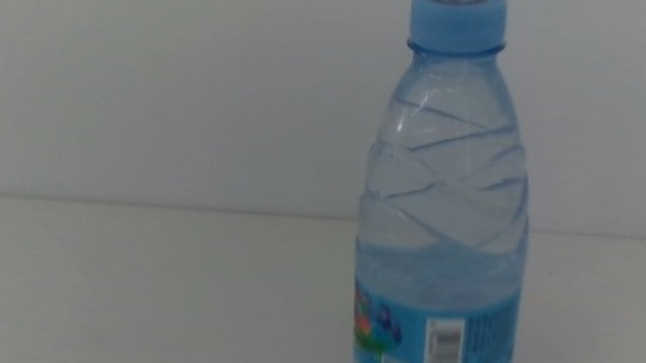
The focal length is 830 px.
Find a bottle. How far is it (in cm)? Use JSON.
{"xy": [443, 202], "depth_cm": 29.3}
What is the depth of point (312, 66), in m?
0.456
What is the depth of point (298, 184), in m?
0.495
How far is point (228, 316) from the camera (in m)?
0.412
